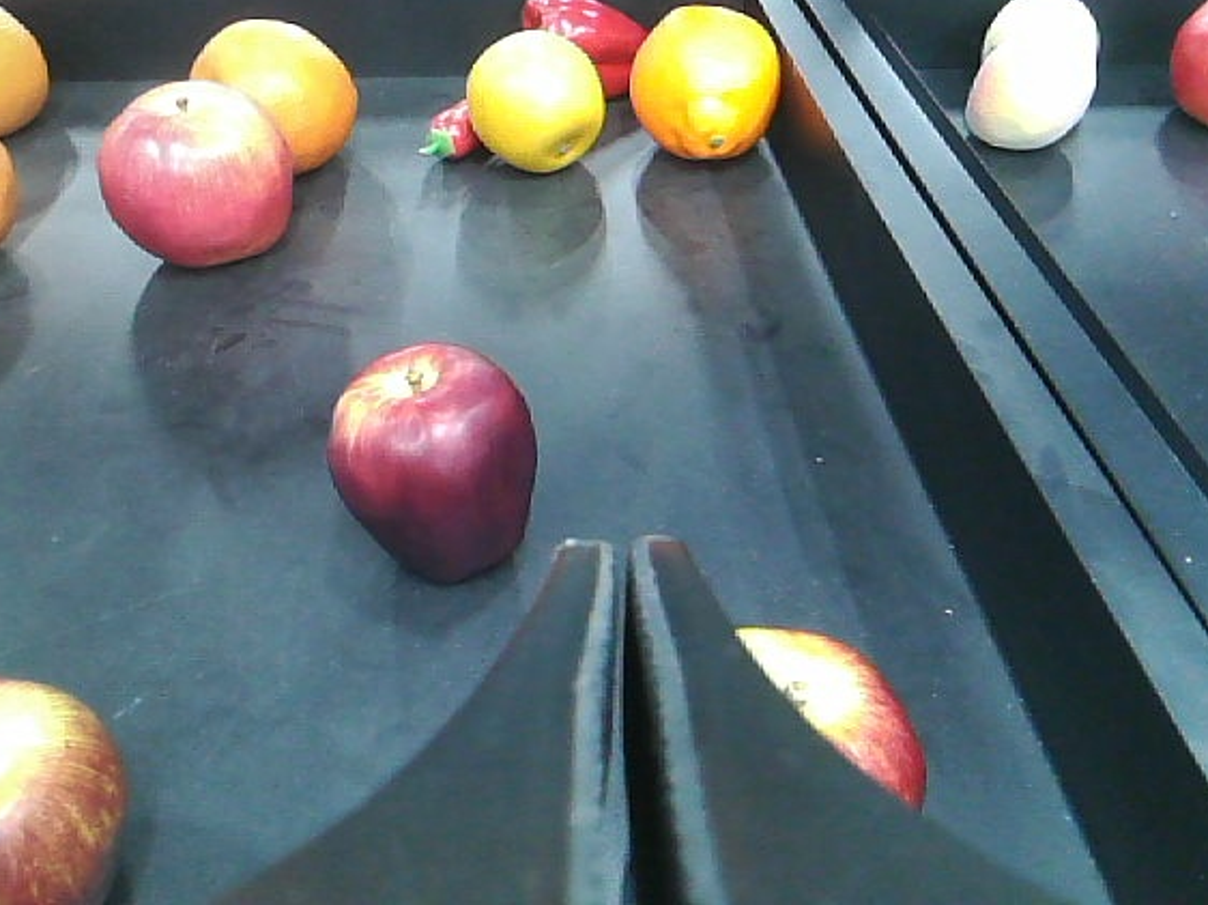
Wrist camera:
**Question:** Is the breadth of the apple smaller than 3.5 centimetres?
A: No
B: Yes
**Answer:** A

